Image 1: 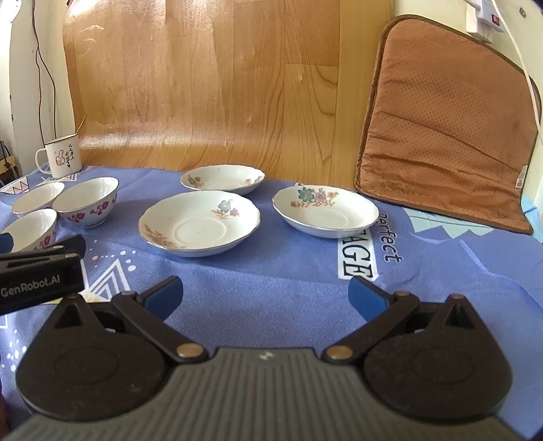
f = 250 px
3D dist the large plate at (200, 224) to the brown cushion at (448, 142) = 40.4 cm
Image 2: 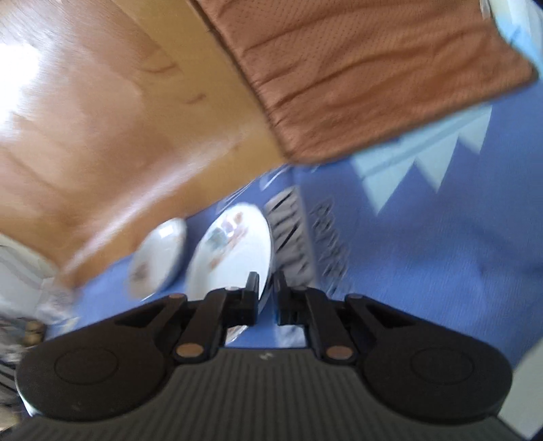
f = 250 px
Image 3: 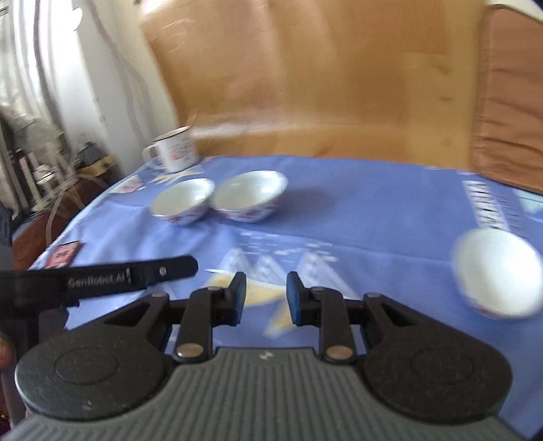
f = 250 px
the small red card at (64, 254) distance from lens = 35.0 cm
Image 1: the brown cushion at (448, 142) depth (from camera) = 32.8 cm
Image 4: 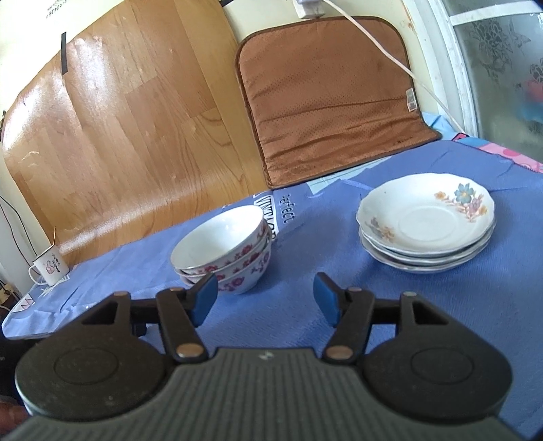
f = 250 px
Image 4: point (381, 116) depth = 46.6 cm
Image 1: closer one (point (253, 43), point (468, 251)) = Point (468, 251)
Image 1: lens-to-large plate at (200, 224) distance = 25.6 cm
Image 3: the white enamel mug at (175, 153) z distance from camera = 51.5 cm
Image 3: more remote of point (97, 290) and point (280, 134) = Point (280, 134)
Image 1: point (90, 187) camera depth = 27.5 cm
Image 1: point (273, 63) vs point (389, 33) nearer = Point (389, 33)
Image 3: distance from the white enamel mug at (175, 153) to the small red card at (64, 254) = 31.4 cm
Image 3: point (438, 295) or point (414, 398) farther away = Point (438, 295)
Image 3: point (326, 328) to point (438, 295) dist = 16.2 cm
